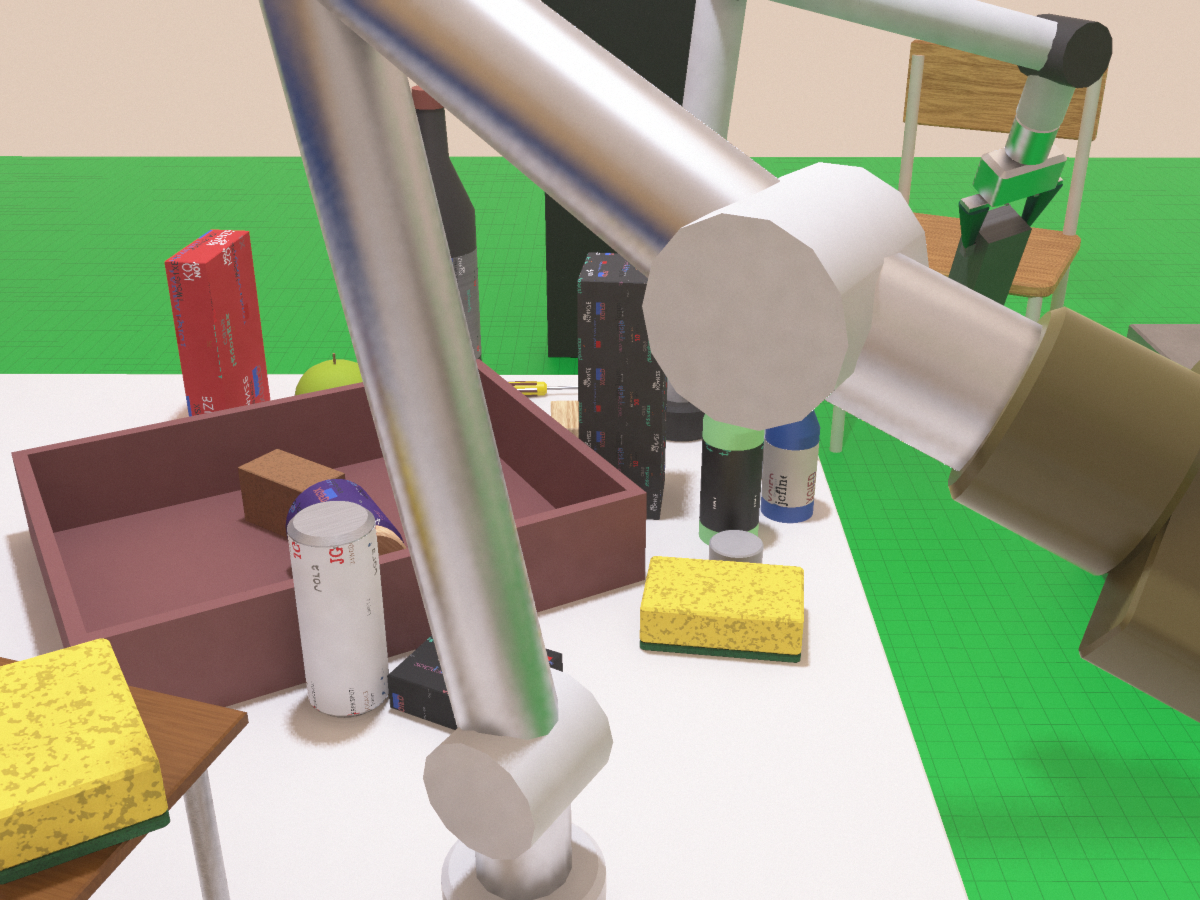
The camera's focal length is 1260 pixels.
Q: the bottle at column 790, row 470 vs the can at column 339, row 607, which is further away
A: For the bottle at column 790, row 470 versus the can at column 339, row 607, the deeper object is the bottle.
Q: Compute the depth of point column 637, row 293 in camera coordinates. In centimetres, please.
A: Along the camera's viewing axis, point column 637, row 293 is 95.3 centimeters out.
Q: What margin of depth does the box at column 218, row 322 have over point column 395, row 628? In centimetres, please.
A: Subtracting the depth of point column 395, row 628 from that of the box at column 218, row 322 gives 26.4 centimeters.
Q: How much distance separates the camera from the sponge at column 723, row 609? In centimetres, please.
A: The depth of the sponge at column 723, row 609 is 85.5 centimeters.
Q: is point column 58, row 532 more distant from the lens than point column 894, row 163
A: no
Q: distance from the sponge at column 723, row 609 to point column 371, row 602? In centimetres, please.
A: Measured in 3D, the distance from the sponge at column 723, row 609 to point column 371, row 602 is 23.9 centimeters.
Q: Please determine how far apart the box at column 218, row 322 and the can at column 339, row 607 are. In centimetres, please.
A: Taking depth into account, the box at column 218, row 322 and the can at column 339, row 607 are 45.3 centimeters apart.
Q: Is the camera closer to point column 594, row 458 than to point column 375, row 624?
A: no
